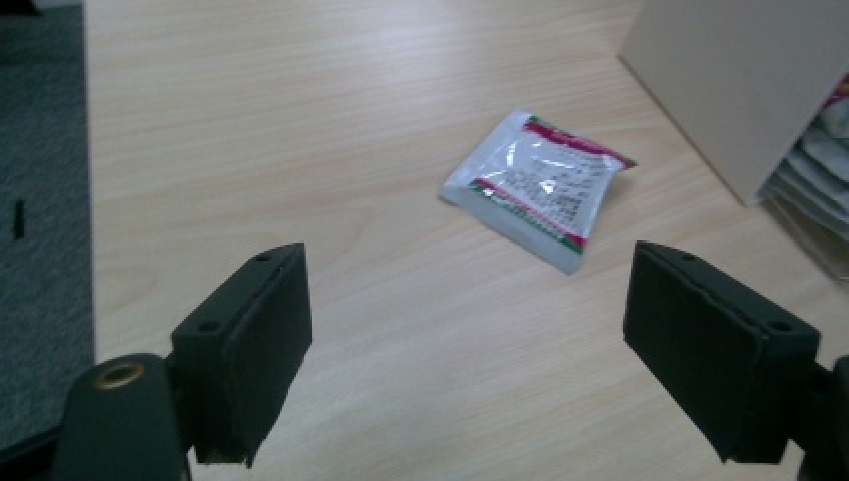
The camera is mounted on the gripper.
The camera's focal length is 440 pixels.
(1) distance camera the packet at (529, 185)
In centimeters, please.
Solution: 20.4 centimeters.
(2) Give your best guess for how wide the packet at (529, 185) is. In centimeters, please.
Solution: 6.6 centimeters.
